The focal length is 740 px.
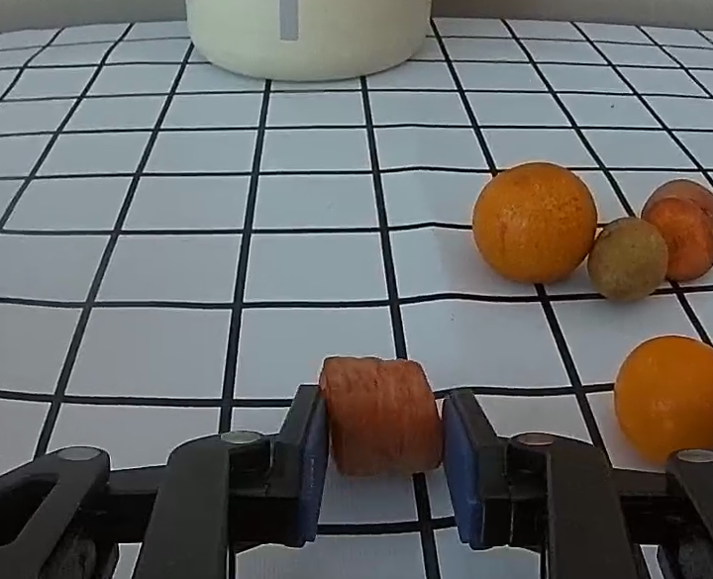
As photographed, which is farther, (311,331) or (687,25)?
(687,25)

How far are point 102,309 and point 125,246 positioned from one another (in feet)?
0.107

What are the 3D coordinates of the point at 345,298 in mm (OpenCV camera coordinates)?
(-3, 3, 223)

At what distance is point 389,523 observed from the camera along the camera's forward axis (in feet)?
0.524

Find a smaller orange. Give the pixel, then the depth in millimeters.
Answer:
(673,395), 158 millimeters

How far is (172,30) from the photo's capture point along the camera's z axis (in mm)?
411

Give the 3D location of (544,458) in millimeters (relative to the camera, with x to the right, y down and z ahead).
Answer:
(26, 24, 98)

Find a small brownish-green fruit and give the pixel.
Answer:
[628,258]

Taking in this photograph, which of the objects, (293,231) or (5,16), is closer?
(293,231)

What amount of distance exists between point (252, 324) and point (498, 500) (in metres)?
0.124

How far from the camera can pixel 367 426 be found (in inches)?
5.66

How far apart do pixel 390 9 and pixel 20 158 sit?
18.6 centimetres

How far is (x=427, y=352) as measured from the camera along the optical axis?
0.669ft

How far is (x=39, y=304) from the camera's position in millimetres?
216

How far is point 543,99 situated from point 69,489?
30.7cm

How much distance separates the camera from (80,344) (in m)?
0.203

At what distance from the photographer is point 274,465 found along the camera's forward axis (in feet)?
0.351

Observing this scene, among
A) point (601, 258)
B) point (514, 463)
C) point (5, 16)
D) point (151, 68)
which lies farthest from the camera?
point (5, 16)

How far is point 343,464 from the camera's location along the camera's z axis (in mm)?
147
